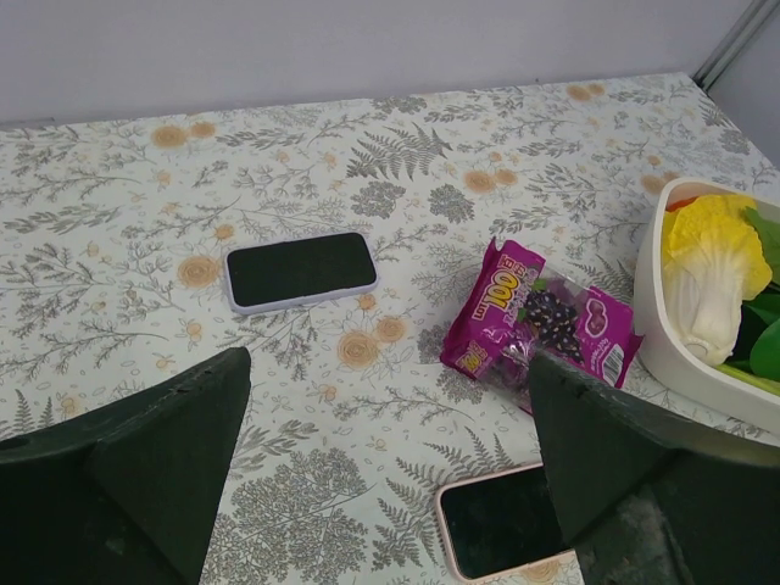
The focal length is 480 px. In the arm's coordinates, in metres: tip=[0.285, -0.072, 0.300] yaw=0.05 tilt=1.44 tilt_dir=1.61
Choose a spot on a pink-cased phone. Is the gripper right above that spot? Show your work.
Pink-cased phone: pixel (447, 549)
Where the gripper would land: (336, 508)
Gap right in the image ≈ 0.091 m
Gap up in the image ≈ -0.029 m
Image right, in the arm's axes = (cos(yaw), sin(yaw)) = (cos(0.05), sin(0.05)) = (0.999, 0.050)
Image up, in the arm's axes = (-sin(yaw), cos(yaw)) = (-0.050, 0.999)
Move = gap right * image right + gap up * image up = 0.091 * (0.999, 0.050) + (-0.029) * (-0.050, 0.999) = (0.092, -0.024) m
Target = tip + move = (0.285, -0.072) + (0.092, -0.024) = (0.377, -0.096) m
Distance to move = sqrt(0.092^2 + (-0.024)^2) = 0.095 m
Lined up (within 0.02 m)? 0.095 >= 0.02, so no
